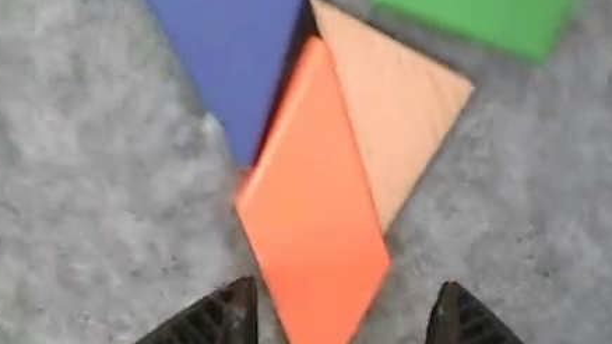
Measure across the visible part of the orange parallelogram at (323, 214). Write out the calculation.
Real size ~ 2.7 cm
Edges: (248, 237), (372, 200)
Size in pixels = sqrt((372 - 248)**2 + (237 - 200)**2) = 129 px
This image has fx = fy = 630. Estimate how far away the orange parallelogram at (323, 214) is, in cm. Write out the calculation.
Distance from the camera = focal length * real size / size in pixels = 630 * 2.7 / 129 = 13.2 cm
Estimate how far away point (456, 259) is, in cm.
14.7
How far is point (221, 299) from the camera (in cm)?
11.8
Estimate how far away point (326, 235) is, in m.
0.133
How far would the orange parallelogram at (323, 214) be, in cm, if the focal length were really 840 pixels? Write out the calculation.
Distance from the camera = focal length * real size / size in pixels = 840 * 2.7 / 129 = 17.6 cm
